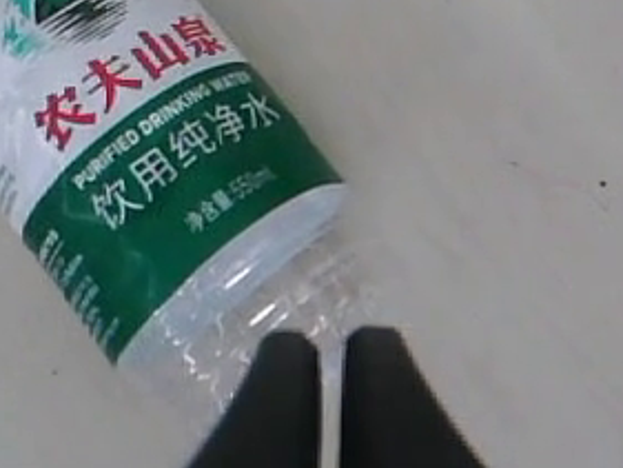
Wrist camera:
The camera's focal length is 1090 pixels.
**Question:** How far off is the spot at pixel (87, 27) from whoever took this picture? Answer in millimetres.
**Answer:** Approximately 240 millimetres.

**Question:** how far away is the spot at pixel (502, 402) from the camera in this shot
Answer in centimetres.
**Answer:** Approximately 27.4 centimetres.

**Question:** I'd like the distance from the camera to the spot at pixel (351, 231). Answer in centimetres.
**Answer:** Approximately 28.5 centimetres.

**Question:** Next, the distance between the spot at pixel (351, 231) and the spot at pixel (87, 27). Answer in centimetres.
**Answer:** Approximately 8.8 centimetres.

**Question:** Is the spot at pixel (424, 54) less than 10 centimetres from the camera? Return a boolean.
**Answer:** False

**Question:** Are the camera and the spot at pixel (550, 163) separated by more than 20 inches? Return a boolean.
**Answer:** False

